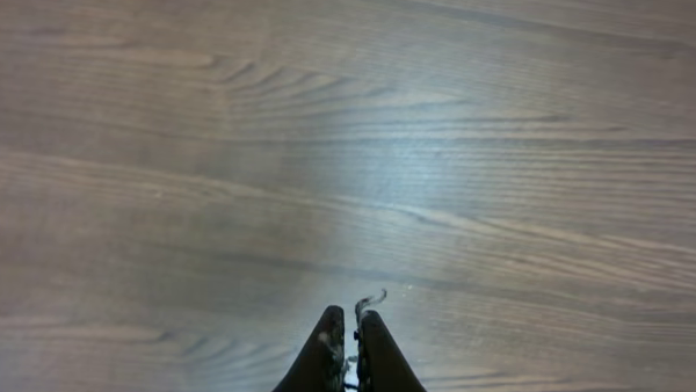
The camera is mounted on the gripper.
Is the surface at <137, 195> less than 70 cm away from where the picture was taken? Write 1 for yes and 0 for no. 1
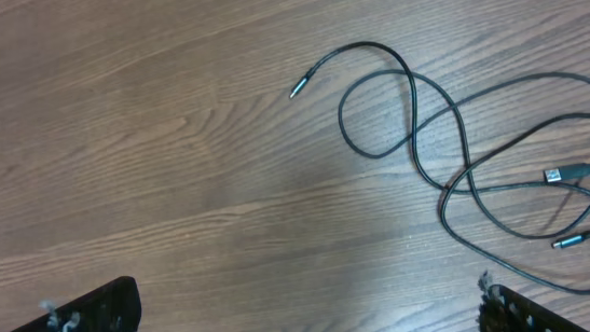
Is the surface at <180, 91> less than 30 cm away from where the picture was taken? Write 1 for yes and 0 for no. 0
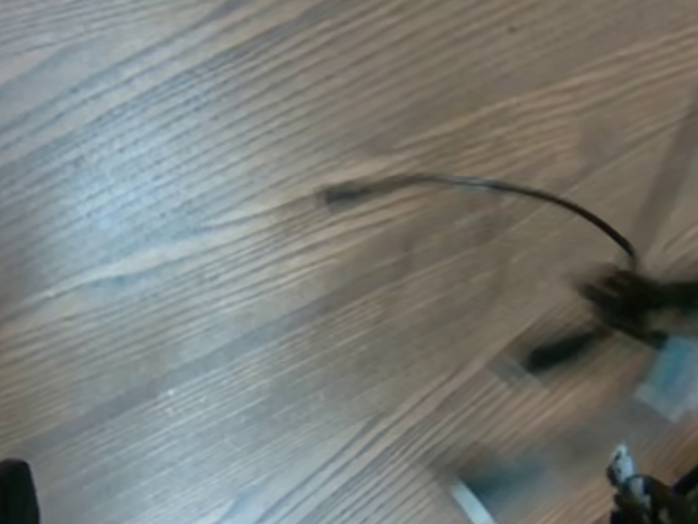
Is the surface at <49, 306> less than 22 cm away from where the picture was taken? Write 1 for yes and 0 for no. 0
